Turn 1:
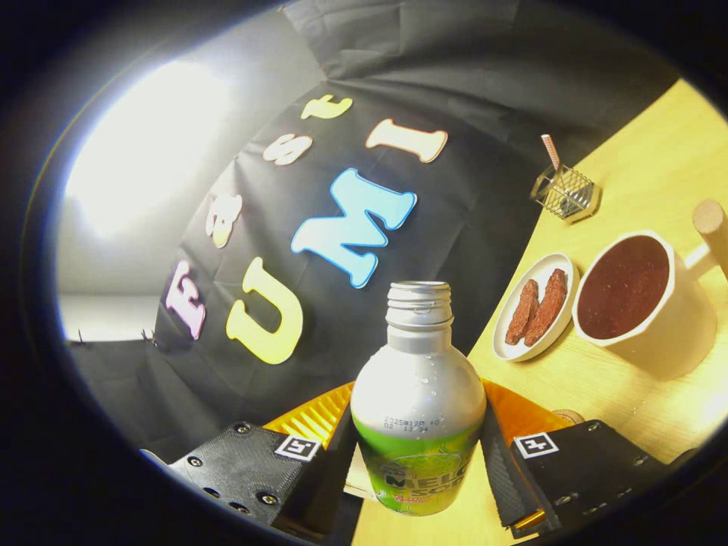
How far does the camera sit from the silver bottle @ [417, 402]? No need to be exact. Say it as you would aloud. Eight centimetres.
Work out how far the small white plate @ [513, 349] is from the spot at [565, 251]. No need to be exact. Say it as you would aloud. Twenty-two centimetres.
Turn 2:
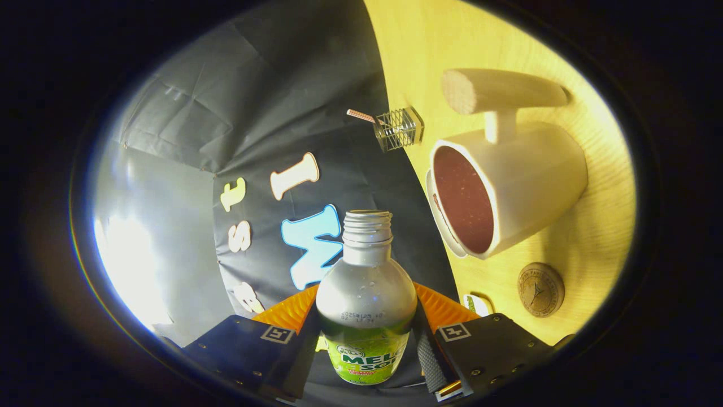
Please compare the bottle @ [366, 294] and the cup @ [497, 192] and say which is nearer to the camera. The cup.
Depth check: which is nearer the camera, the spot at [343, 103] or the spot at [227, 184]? The spot at [343, 103].
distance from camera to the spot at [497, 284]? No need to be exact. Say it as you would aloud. Twenty-two centimetres.
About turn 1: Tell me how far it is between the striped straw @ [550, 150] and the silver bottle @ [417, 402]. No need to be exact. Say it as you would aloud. Forty-three centimetres.
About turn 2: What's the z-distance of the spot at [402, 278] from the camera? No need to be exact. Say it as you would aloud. Ten centimetres.
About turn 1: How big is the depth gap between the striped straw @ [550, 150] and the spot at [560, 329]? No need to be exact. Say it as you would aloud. Five centimetres.
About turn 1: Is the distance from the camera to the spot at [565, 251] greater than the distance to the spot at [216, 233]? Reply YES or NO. NO.
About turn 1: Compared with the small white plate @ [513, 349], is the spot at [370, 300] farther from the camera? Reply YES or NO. YES.
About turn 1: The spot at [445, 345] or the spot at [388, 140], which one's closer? The spot at [445, 345].
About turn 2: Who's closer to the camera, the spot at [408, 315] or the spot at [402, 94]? The spot at [408, 315].
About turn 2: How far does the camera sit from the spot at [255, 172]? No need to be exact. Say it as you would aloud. Ninety centimetres.
